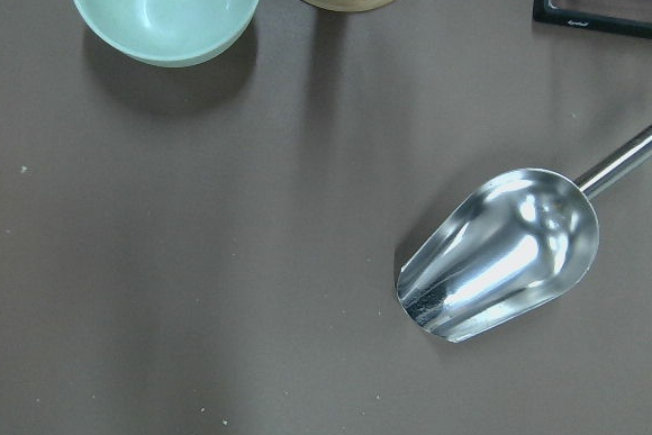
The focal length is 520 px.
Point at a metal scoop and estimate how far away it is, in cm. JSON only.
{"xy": [515, 246], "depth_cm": 38.1}
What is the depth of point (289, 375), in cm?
39.5
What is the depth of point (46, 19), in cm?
40.4
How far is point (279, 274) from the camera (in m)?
0.399
